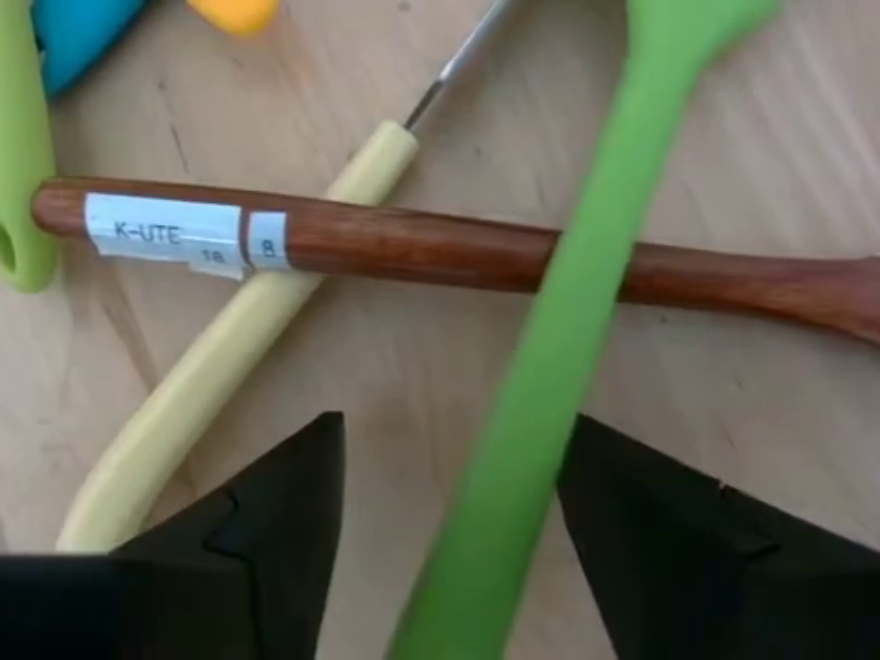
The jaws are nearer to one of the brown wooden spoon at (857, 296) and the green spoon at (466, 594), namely the green spoon.
